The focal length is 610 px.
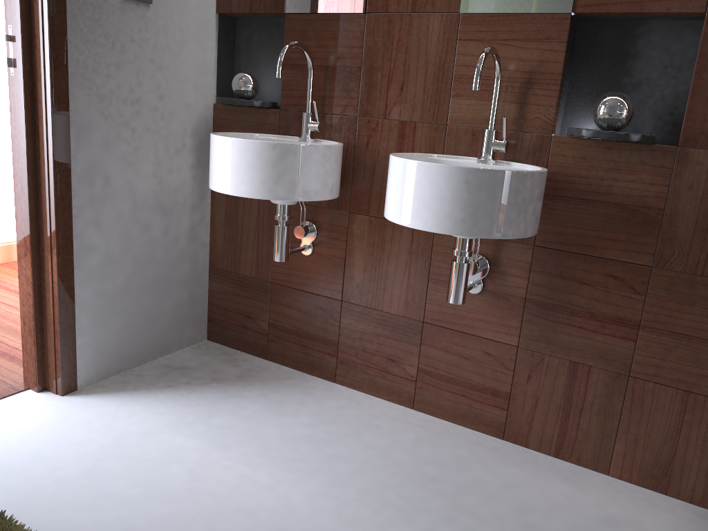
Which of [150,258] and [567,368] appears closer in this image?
[567,368]

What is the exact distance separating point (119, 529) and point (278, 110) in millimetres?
1405

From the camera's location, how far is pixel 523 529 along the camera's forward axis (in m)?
1.53

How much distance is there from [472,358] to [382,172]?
2.18ft

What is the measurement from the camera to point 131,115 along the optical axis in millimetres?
2005

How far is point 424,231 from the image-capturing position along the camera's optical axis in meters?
1.96

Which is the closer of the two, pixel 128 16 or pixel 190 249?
pixel 128 16

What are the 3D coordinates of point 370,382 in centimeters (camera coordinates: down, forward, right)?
(41, 217, 6)

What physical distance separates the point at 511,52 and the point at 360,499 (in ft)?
4.23

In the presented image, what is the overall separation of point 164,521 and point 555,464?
3.67 feet

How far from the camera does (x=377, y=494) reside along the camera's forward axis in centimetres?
162

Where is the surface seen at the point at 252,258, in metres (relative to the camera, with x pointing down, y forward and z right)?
(-0.03, 2.34, -0.39)

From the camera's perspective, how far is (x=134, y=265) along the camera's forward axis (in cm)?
214

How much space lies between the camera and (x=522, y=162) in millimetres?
1766

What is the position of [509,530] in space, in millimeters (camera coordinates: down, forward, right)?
(656, 1518, 384)

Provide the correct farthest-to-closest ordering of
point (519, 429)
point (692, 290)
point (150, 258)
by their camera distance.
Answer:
point (150, 258) > point (519, 429) > point (692, 290)

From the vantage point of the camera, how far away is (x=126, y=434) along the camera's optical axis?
180 cm

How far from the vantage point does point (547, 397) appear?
1.85 m

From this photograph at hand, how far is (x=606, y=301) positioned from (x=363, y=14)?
1142 millimetres

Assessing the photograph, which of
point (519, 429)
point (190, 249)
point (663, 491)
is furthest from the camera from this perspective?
point (190, 249)

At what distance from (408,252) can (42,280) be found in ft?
3.80

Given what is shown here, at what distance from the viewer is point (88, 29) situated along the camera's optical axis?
1.81 metres

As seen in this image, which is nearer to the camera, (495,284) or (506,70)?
(506,70)
